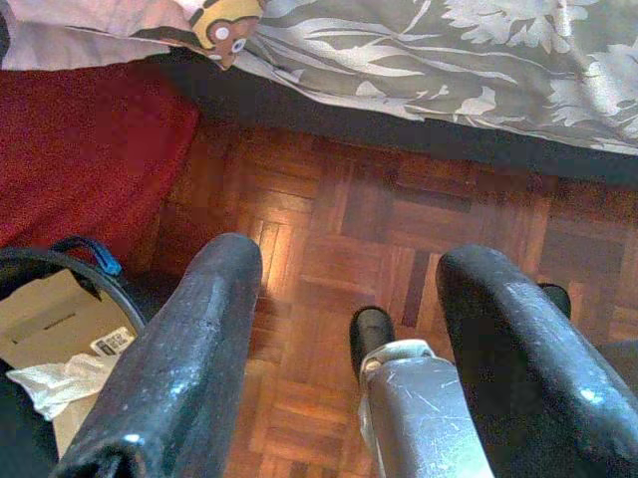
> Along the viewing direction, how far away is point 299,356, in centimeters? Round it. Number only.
66
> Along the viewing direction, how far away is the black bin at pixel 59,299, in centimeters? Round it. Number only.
48
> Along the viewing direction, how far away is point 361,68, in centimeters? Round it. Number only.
38
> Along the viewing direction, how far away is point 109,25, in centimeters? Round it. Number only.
29
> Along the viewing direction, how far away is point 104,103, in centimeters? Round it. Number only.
48
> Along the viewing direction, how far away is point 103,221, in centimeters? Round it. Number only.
54
